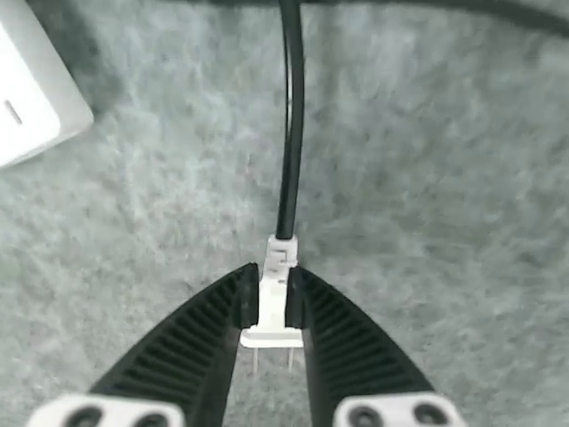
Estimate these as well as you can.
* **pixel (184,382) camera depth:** 3.2 in.
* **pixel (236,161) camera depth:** 4.9 in.
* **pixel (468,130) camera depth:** 4.7 in.
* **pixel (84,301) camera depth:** 5.7 in.
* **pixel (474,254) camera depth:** 5.3 in.
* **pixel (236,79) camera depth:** 4.5 in.
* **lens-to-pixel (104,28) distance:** 4.3 in.
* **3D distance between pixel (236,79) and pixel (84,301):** 3.7 in.
